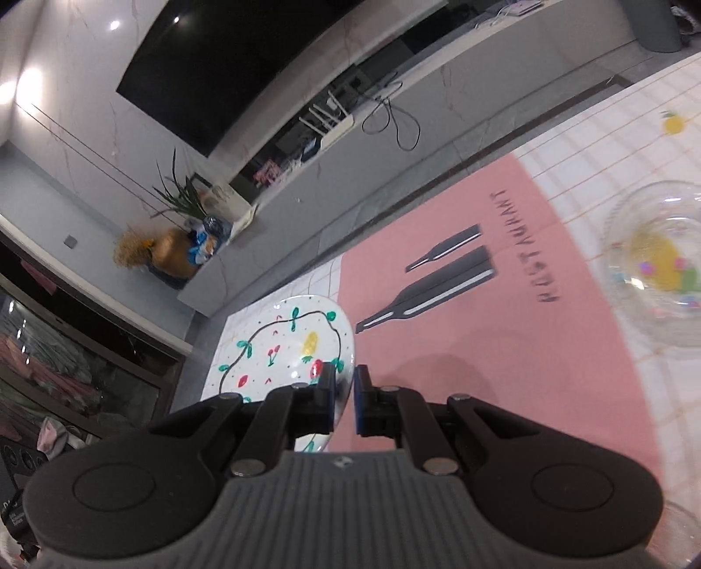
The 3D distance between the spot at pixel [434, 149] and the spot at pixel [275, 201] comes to 0.77 m.
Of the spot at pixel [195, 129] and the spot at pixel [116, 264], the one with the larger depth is the spot at pixel [116, 264].
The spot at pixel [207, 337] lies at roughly 2.14 m from the camera.
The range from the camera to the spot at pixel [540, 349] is 0.21 m.
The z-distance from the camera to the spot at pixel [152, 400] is 2.11 m.
